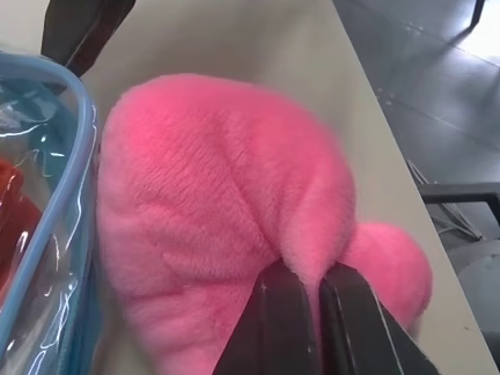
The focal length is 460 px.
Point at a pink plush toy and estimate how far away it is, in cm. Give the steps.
Pixel: (225, 182)
Opposite edges: (117, 291), (346, 165)
Size in the image = √((346 - 117)² + (291 - 165)²) = 261 px
True size ≈ 5.7 cm
Distance from the camera = focal length × true size / size in the image = 460 × 5.7 / 261 = 10.0 cm
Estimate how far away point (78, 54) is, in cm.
13.8
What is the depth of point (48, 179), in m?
0.124
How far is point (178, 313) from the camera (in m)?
0.096
